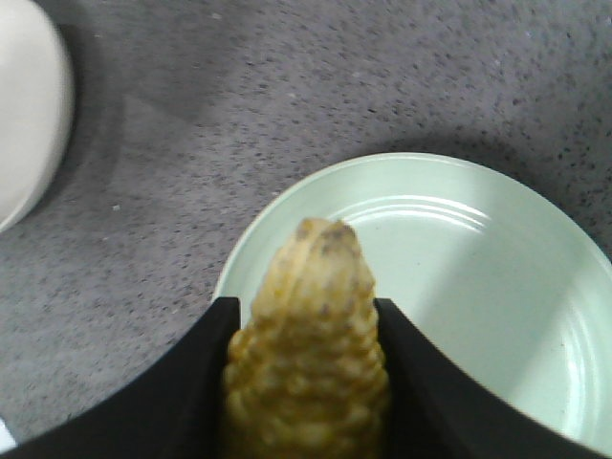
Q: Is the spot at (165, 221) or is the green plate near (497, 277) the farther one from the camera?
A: The spot at (165, 221)
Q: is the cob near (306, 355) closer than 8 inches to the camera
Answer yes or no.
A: Yes
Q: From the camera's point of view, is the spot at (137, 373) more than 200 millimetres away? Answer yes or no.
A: Yes
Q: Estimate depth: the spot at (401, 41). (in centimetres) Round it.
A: 24 centimetres
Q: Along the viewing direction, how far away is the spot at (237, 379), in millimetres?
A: 90 millimetres
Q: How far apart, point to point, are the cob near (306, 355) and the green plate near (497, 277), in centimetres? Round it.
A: 14 centimetres
